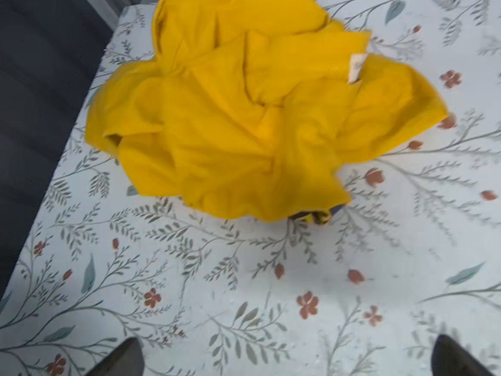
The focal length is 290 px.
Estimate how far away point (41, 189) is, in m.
0.34
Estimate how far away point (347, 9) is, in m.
0.30
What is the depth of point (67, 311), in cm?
24.8
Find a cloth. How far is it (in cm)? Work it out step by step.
Location: (253, 107)
Edges: (199, 210), (330, 18)
Span in the image = √((330 − 199)² + (210 − 18)²) = 232 px
Physical span ≈ 17.0 cm
Depth = focal length × physical span / span in the image = 290 × 17.0 / 232 = 21.2 cm
